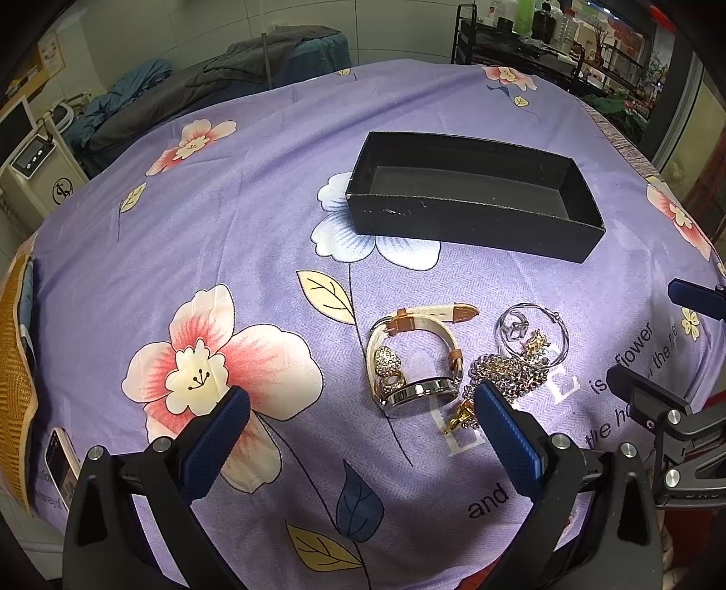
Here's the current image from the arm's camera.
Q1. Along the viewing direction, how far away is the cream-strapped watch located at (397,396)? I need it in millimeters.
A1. About 135 millimeters.

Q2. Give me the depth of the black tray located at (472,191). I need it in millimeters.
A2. About 223 millimeters.

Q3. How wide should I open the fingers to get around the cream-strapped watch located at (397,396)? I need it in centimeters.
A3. About 5.4 centimeters.

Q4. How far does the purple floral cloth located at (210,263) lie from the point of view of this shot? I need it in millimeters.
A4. About 220 millimeters.

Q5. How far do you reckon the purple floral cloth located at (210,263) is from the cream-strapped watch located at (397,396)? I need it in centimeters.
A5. About 19.4 centimeters.

